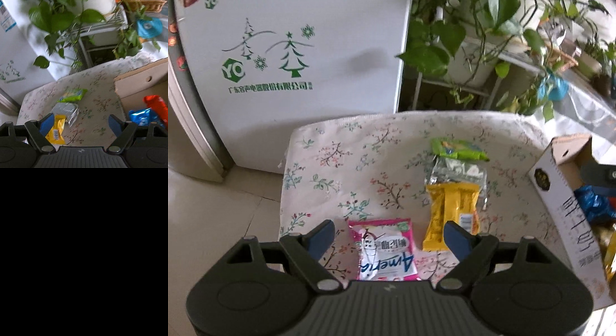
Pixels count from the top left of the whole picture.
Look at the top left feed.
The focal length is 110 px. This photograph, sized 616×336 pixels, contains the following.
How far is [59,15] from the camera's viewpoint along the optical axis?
0.237 metres

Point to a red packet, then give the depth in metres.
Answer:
(161, 110), 0.150 metres

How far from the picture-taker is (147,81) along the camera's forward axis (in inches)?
10.20

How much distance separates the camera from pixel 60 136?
0.260 meters

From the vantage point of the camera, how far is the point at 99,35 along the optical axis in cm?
55.9

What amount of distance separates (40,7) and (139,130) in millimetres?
297

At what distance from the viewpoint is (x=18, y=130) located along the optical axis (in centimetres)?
7.5

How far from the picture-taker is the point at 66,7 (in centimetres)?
25.2

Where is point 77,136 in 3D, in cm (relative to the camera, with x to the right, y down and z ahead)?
(-1.6, 13.3, 26.9)

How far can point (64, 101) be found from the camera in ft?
1.088

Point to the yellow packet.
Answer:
[57,130]

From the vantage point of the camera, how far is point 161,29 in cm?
30.5

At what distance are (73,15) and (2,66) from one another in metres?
0.421

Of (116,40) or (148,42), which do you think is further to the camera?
(116,40)

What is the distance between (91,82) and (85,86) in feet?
0.078

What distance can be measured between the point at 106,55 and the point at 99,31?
550 mm

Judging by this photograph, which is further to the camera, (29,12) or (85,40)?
(85,40)

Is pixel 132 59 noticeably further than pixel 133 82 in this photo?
Yes

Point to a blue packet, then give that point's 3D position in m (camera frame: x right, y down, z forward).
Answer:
[141, 116], at (0.092, 0.051, 0.159)

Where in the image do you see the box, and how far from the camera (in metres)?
(153,79), 0.255 metres

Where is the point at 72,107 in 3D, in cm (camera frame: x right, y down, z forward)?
(-3.1, 6.5, 30.6)
